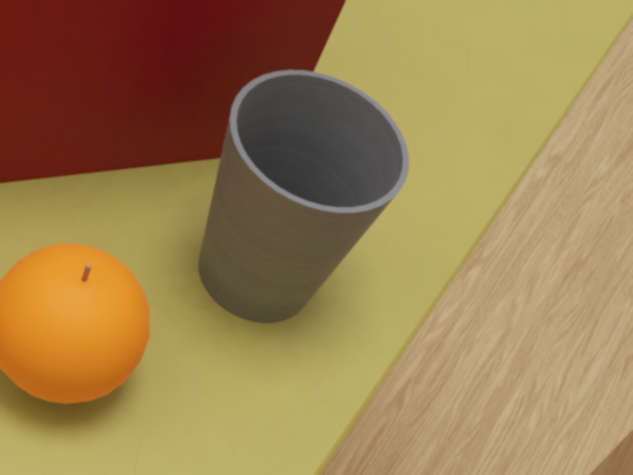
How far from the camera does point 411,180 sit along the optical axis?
775 mm

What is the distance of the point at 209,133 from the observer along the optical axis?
0.72 m

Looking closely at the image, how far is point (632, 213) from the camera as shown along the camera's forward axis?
2.00m

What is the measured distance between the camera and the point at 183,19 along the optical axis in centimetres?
63.6

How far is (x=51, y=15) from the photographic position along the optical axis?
600mm

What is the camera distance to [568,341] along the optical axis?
1799 mm

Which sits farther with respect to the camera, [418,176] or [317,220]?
[418,176]

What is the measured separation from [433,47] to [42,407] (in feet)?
1.20

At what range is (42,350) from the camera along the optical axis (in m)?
0.57

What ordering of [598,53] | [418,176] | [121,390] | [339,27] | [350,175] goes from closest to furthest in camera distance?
[121,390] < [350,175] < [418,176] < [339,27] < [598,53]

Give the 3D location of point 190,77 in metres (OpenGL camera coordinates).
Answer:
(-0.061, 0.078, -0.673)

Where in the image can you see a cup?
(310, 159)

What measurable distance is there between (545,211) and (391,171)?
4.372 ft

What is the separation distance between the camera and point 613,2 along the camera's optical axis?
0.95 m

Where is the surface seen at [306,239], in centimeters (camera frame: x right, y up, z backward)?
(-0.5, -0.1, -61.4)

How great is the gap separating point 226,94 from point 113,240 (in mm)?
93

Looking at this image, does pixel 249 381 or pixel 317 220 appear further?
pixel 249 381

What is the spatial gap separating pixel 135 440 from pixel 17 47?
7.13 inches
